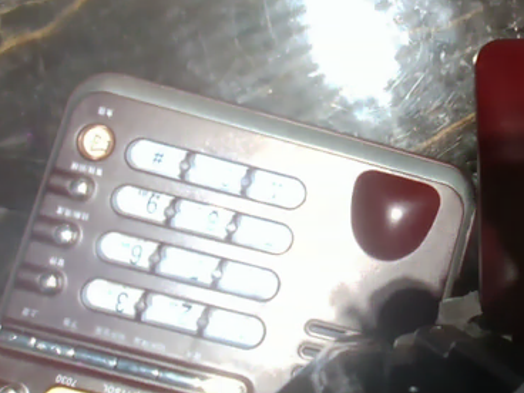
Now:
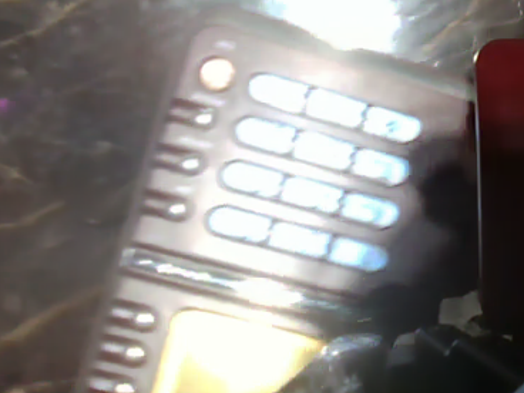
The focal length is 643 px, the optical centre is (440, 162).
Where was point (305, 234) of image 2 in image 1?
[180, 306]
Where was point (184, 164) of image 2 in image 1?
[60, 235]
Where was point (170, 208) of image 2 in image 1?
[42, 282]
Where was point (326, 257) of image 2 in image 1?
[201, 331]
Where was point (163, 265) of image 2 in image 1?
[33, 340]
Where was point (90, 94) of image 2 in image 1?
out of view
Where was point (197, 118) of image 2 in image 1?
[75, 188]
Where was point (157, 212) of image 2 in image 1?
[29, 286]
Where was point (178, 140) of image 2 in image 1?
[55, 210]
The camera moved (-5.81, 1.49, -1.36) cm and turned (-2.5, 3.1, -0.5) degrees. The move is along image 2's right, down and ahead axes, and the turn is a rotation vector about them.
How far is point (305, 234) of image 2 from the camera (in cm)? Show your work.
In image 1: (180, 306)
Lens distortion: small
Without the rotation = (180, 306) rotated by (2.5, -3.1, 0.5) degrees = (140, 277)
Disparity in x = 140 - 305 = -165 px
Pixels from centre = 140 - 440 = -300 px
Depth = (focal length · move right - pixels from centre · move ahead) / disparity = (643 · (-5.81) - (-300) · (-1.36)) / (-165) = (-3735.83 - 408) / (-165) = -4143.83 / (-165) = 25.1 cm
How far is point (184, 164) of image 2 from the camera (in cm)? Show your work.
In image 1: (60, 235)
Lens distortion: small
Without the rotation = (60, 235) rotated by (2.5, -3.1, 0.5) degrees = (13, 205)
Disparity in x = 13 - 184 = -171 px
Pixels from centre = 13 - 440 = -427 px
Depth = (focal length · move right - pixels from centre · move ahead) / disparity = (643 · (-5.81) - (-427) · (-1.36)) / (-171) = (-3735.83 - 580.72) / (-171) = -4316.55 / (-171) = 25.2 cm
